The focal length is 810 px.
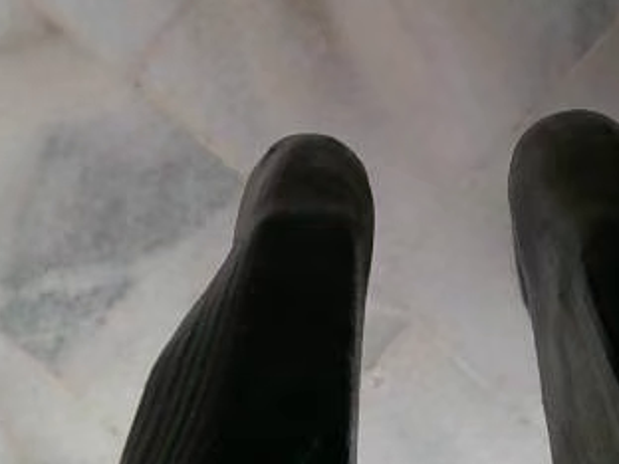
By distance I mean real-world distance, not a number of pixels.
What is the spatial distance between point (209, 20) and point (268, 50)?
2.35 inches

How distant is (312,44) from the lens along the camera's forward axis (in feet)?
2.248

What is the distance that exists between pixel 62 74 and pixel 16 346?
0.251m

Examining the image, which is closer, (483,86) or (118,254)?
(483,86)

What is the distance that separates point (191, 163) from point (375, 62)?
7.24 inches

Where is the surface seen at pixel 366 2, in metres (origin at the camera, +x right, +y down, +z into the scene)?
(0.047, -0.194, 0.672)

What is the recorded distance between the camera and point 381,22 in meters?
0.671

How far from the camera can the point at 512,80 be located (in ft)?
2.137

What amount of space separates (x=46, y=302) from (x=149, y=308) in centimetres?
9.8

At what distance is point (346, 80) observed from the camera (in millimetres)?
682

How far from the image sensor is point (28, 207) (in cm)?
76.1

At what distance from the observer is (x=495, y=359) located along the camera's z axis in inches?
26.95

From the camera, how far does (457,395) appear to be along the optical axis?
696 millimetres

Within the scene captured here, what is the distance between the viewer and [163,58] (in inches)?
28.16

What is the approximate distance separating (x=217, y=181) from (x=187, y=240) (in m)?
0.059

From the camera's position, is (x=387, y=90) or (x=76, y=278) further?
(x=76, y=278)

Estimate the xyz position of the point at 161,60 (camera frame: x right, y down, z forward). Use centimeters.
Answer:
(-12.9, -15.1, 71.6)

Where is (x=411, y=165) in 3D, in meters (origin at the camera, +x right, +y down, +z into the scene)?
(0.086, -0.056, 0.678)

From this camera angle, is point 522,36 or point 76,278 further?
point 76,278

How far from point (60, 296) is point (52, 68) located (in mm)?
205

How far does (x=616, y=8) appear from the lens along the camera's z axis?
24.65 inches
